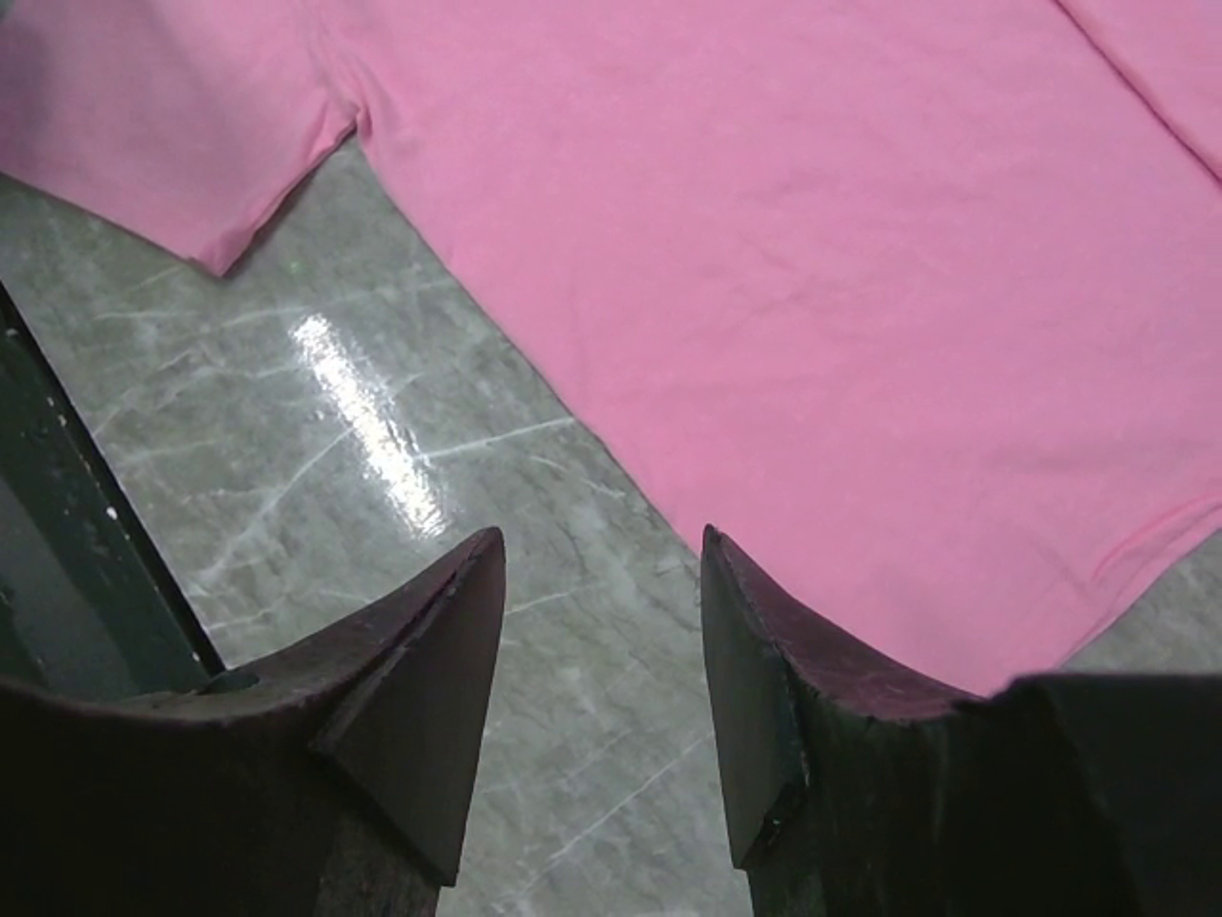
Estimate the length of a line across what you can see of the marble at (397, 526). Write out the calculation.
Real span ~ 19.0 cm
Edge pixels: (231, 663), (554, 397)
Span in the image = sqrt((554 - 231)**2 + (663 - 397)**2) = 418 px
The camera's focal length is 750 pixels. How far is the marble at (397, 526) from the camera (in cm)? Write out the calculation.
Distance = focal length * real span / span in the image = 750 * 19.0 / 418 = 34.1 cm
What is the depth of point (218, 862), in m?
0.054
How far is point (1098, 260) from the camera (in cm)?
33.4
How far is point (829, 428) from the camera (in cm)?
33.3
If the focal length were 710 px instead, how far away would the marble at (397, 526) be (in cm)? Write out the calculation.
Distance = focal length * real span / span in the image = 710 * 19.0 / 418 = 32.3 cm
